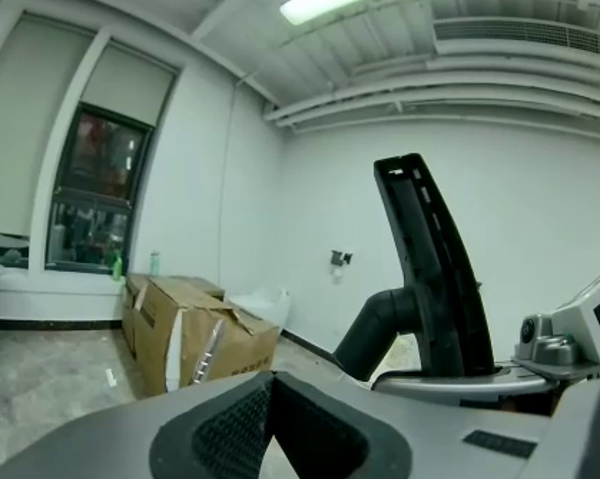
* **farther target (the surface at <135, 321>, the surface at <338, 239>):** surface at <338, 239>
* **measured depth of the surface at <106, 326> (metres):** 1.30
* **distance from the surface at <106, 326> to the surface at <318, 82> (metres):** 3.18
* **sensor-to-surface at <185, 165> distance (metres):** 1.79
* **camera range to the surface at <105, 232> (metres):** 1.46
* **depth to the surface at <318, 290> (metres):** 2.16
